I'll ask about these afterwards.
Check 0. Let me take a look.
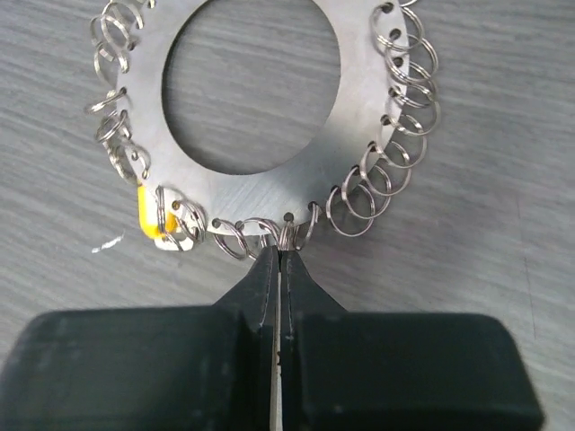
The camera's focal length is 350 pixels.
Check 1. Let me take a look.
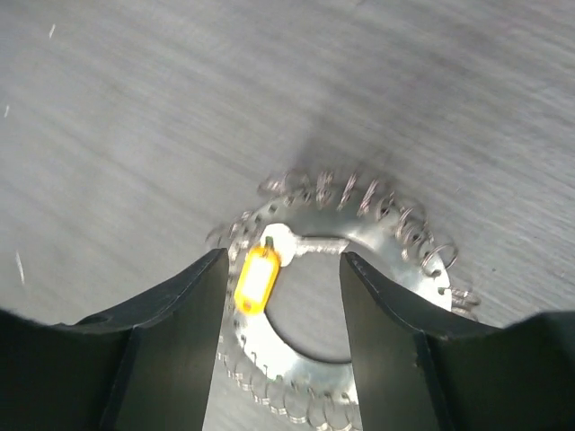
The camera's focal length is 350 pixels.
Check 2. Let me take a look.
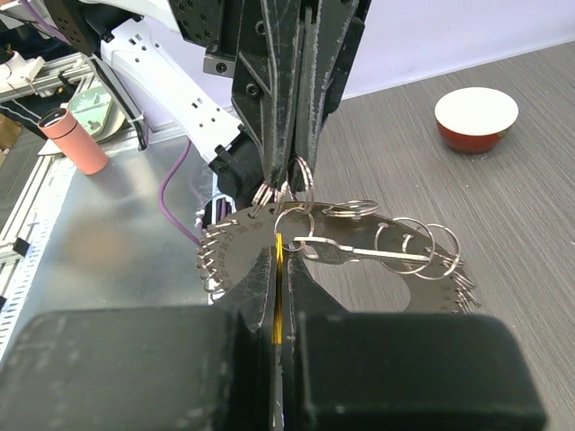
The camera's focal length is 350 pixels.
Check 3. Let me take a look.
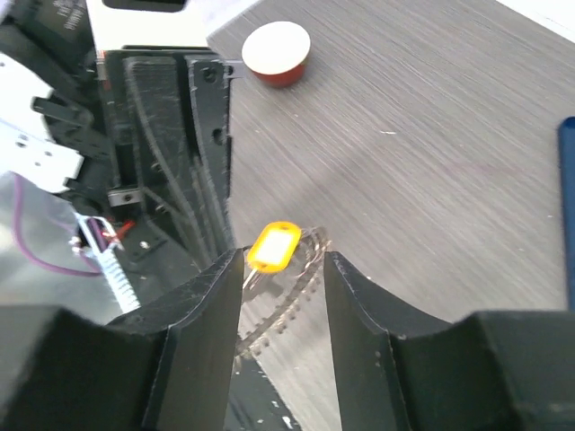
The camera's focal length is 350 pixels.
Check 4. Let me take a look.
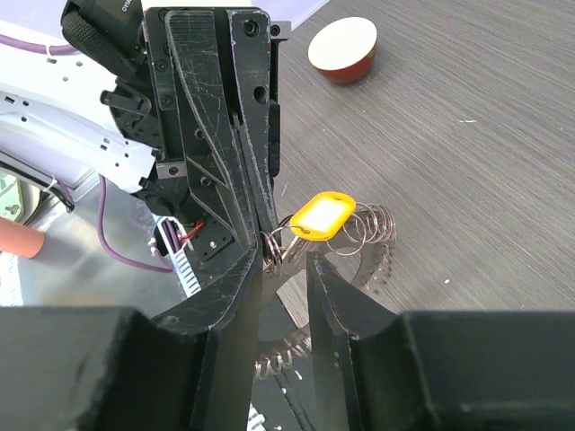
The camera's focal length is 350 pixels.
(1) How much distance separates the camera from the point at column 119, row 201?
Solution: About 71.9 centimeters
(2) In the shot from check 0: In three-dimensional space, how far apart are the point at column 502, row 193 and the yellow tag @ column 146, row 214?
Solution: About 15.5 centimeters
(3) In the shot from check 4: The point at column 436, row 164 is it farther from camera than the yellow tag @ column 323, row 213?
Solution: Yes
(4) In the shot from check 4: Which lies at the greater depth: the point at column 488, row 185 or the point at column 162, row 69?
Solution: The point at column 488, row 185
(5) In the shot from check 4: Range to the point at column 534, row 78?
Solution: About 49.2 centimeters
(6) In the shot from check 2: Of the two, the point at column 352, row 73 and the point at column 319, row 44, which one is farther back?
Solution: The point at column 352, row 73
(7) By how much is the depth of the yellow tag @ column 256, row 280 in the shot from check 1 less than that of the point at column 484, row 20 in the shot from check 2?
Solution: 47.3 centimeters
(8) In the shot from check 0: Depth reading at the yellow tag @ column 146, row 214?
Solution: About 17.0 centimeters
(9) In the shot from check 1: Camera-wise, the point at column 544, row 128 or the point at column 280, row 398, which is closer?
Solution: The point at column 544, row 128
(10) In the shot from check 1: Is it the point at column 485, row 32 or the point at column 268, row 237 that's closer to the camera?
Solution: The point at column 485, row 32
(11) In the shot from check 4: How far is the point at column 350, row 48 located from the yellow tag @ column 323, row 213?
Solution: About 51.8 centimeters
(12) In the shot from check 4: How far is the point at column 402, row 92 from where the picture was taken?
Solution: About 56.6 centimeters
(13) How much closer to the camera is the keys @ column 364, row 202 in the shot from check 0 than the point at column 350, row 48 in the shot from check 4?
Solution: 44.6 centimeters
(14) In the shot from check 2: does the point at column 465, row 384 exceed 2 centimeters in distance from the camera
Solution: Yes
